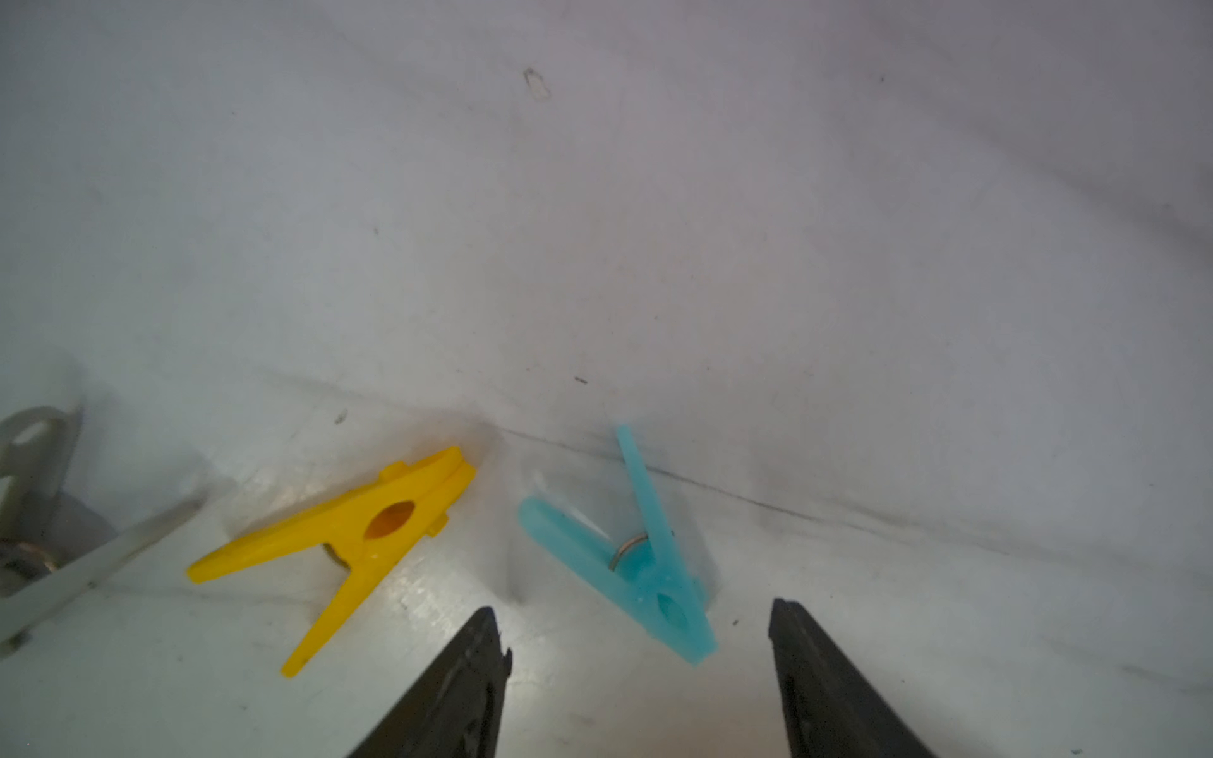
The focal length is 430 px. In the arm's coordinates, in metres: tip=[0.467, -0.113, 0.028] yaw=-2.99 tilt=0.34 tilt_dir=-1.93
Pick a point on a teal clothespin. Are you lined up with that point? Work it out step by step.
Teal clothespin: pixel (647, 577)
Going straight down, the gripper lands at: (615, 595)
Error right in the picture ≈ 0.008 m
Error up in the picture ≈ 0.003 m
Picture right, in the arm's axes = (cos(yaw), sin(yaw)) = (cos(-2.99), sin(-2.99)) = (-0.989, -0.151)
Picture up, in the arm's axes = (-sin(yaw), cos(yaw)) = (0.151, -0.989)
Move = error right · picture right + error up · picture up = 0.008 · (-0.989, -0.151) + 0.003 · (0.151, -0.989) = (-0.007, -0.004) m
Goal = tip + move = (0.467, -0.113) + (-0.007, -0.004) = (0.460, -0.117) m
Distance to move = √((-0.007)² + (-0.004)²) = 0.008 m
Lined up (within 0.02 m)? 0.008 < 0.02, so yes
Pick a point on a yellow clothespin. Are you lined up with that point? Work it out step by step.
Yellow clothespin: pixel (368, 532)
Going straight down, the gripper lands at: (615, 595)
Error right in the picture ≈ -0.053 m
Error up in the picture ≈ 0.020 m
Picture right, in the arm's axes = (cos(yaw), sin(yaw)) = (cos(-2.99), sin(-2.99)) = (-0.989, -0.151)
Picture up, in the arm's axes = (-sin(yaw), cos(yaw)) = (0.151, -0.989)
Move = error right · picture right + error up · picture up = -0.053 · (-0.989, -0.151) + 0.020 · (0.151, -0.989) = (0.055, -0.012) m
Goal = tip + move = (0.467, -0.113) + (0.055, -0.012) = (0.522, -0.125) m
Distance to move = √(0.055² + (-0.012)²) = 0.056 m
Lined up (within 0.02 m)? 0.056 ≥ 0.02, so no
